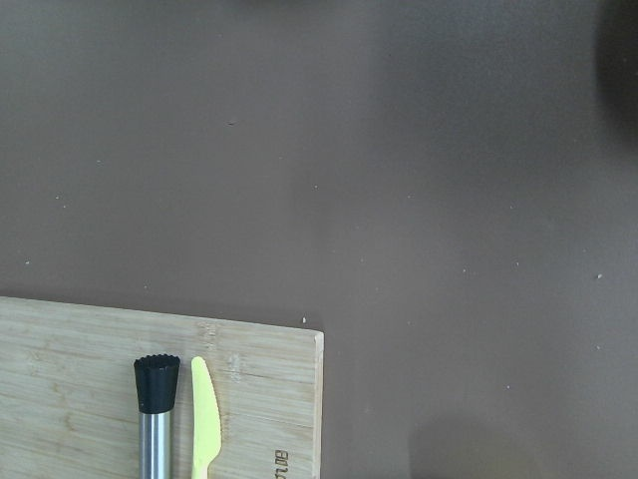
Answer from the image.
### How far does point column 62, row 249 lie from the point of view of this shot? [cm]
41.2

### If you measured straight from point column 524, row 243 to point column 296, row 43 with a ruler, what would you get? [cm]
21.3

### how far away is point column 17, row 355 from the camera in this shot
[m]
0.408

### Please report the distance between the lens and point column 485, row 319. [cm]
30.0

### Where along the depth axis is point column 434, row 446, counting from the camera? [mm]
312

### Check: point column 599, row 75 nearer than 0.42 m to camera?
yes

